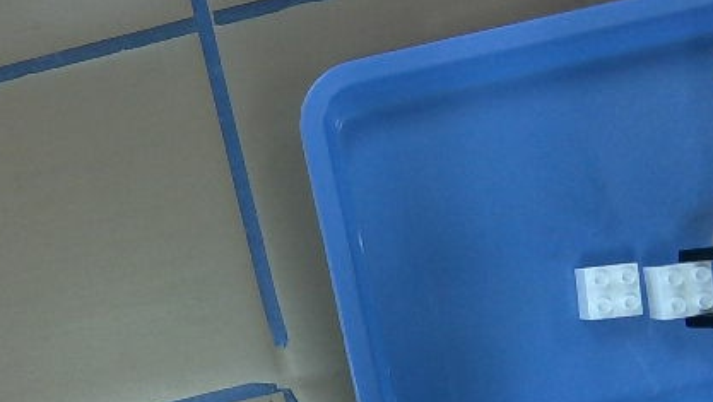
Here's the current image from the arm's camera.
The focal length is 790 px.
Q1. Measure the width of the block near (609, 293) from the image. Report lengths in millimetres. A rough figure will do.
A1. about 36mm

Q2. The block near (609, 293) — depth in millimetres? A rough figure will do.
A2. about 480mm

